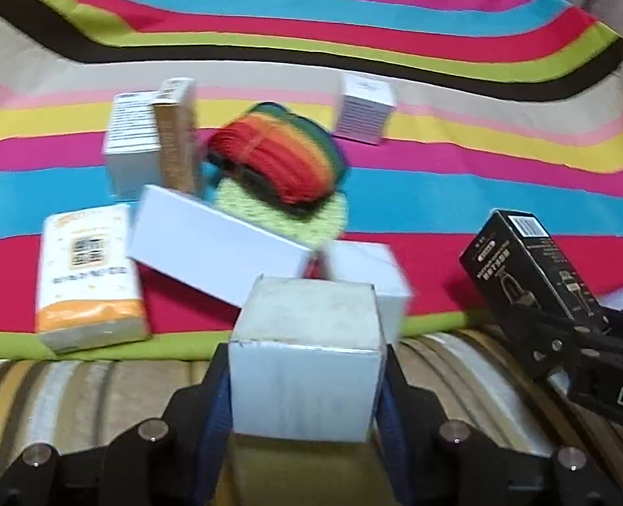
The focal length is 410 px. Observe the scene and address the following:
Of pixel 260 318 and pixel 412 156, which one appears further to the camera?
pixel 412 156

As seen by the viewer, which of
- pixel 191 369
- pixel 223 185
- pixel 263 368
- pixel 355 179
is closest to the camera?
pixel 263 368

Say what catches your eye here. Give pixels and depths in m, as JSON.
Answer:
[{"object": "black box", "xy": [531, 260], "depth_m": 0.174}, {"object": "white cube box", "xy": [305, 362], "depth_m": 0.097}, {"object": "striped cloth", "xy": [235, 29], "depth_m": 0.436}]

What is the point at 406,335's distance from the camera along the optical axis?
0.708 feet

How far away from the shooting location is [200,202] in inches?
6.99

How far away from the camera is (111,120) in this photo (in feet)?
0.721

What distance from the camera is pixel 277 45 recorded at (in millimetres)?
422

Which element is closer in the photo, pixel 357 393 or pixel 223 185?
pixel 357 393

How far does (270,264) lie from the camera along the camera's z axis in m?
0.172

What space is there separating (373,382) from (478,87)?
1.616ft

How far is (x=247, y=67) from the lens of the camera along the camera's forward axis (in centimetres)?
37.4

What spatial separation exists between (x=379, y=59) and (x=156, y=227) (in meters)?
0.391

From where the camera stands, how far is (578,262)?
292 millimetres

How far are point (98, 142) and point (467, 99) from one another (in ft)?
1.307

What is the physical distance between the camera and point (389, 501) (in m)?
0.114

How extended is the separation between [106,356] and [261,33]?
418 mm

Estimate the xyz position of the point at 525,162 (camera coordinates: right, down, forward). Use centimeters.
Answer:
(22.2, -9.3, 37.2)

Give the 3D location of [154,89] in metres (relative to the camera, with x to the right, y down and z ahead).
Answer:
(-0.139, -0.146, 0.322)
